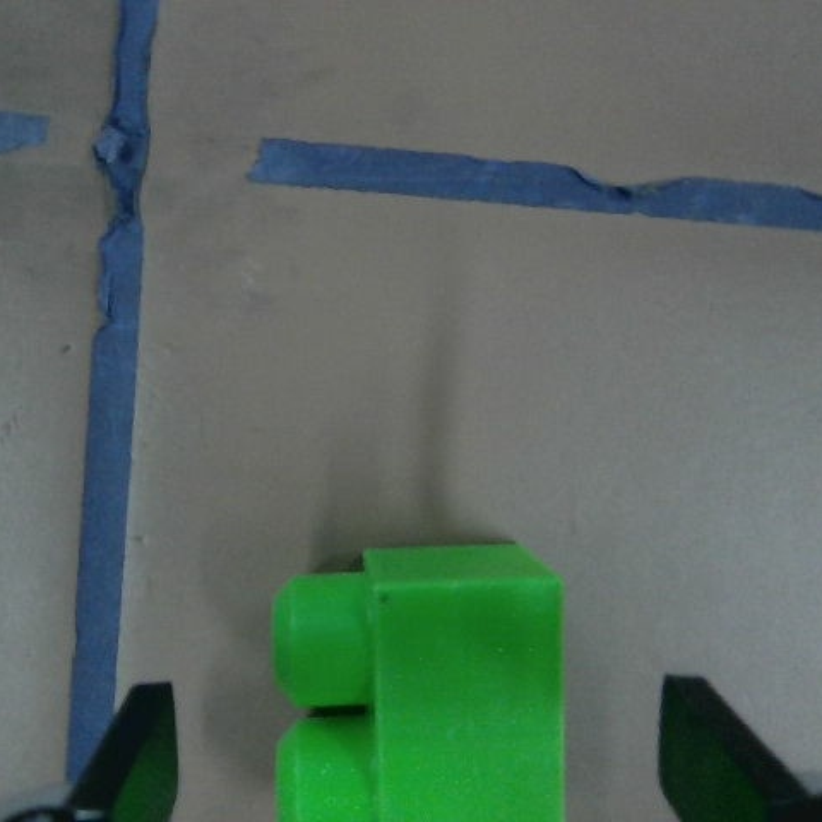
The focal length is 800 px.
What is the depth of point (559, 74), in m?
0.18
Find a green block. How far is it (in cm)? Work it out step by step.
Position in the image: (437, 641)
Edges: (279, 683), (562, 683)
Apparent size = 562 - 279 = 283 px
Real size ≈ 5.6 cm
Distance = focal length * real size / apparent size = 800 * 5.6 / 283 = 15.8 cm
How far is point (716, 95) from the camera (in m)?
0.18
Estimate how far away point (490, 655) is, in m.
0.15
